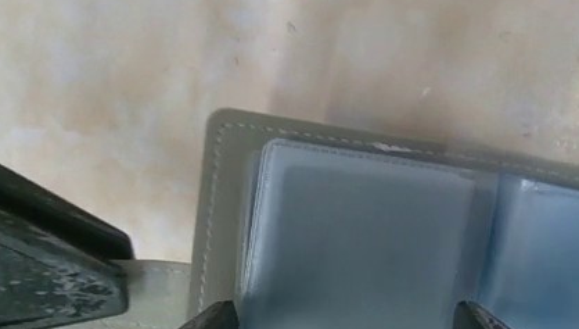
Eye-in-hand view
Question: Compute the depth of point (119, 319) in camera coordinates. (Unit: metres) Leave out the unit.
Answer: 0.150

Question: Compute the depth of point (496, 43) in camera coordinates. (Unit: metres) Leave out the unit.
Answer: 0.153

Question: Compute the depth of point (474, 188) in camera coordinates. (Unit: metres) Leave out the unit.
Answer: 0.138

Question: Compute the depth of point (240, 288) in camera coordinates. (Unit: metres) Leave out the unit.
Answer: 0.148

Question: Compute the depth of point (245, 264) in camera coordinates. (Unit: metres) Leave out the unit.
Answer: 0.147

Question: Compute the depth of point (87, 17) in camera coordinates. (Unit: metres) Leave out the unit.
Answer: 0.238

